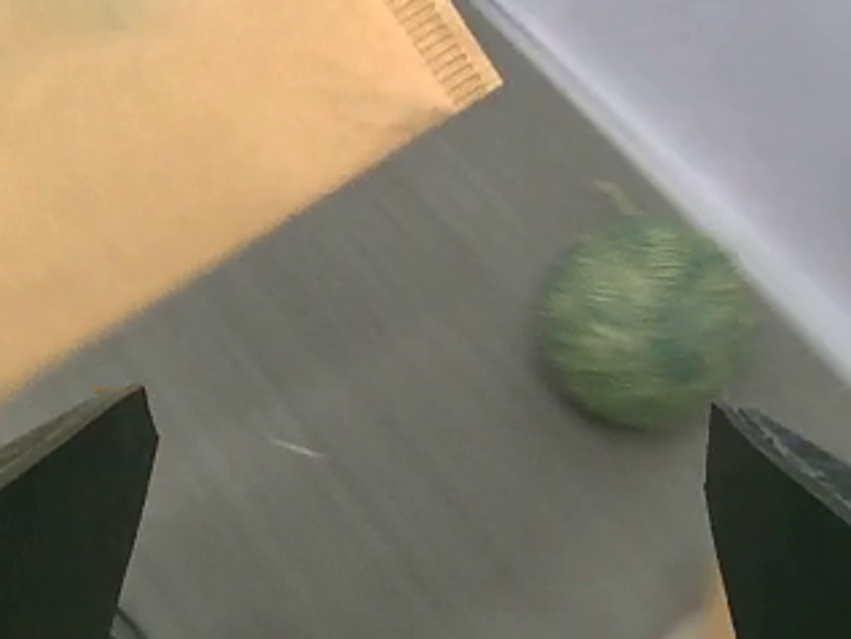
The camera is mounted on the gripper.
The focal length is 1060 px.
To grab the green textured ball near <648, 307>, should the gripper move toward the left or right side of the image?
Right

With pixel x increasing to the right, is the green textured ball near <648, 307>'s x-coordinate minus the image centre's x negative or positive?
Positive

